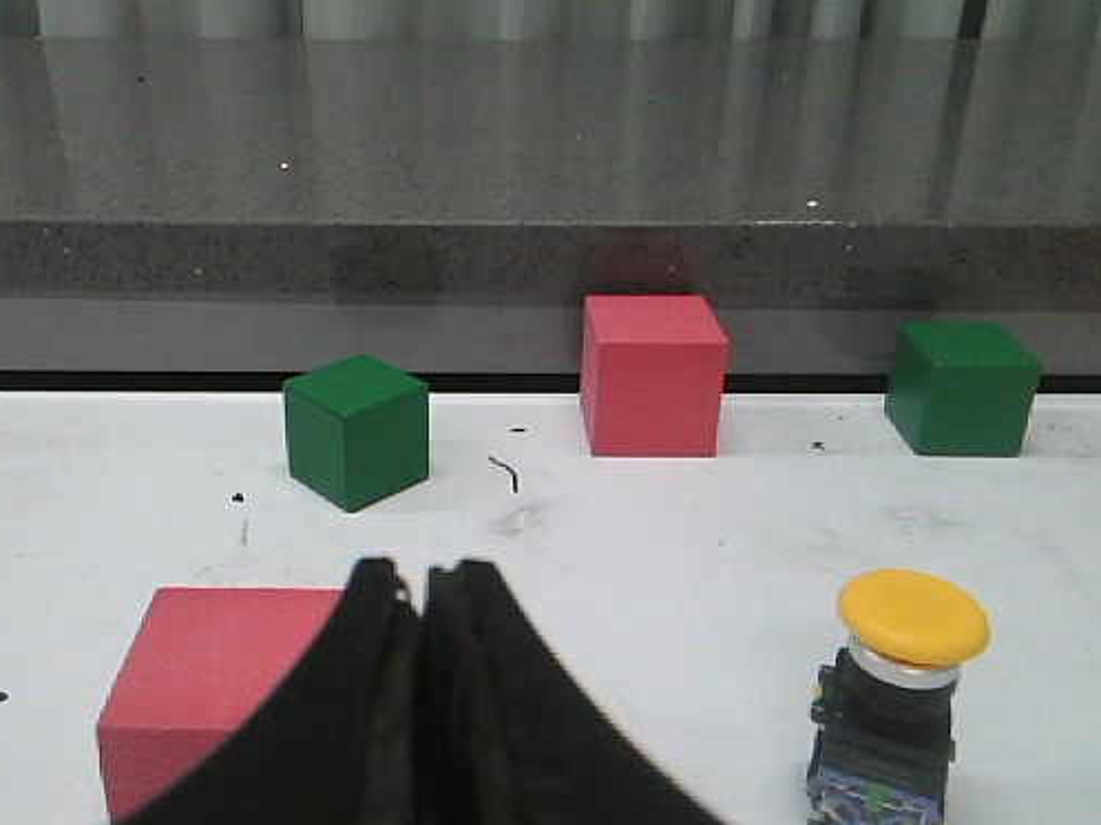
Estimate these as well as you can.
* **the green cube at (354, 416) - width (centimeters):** 6
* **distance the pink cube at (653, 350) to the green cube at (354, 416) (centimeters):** 14
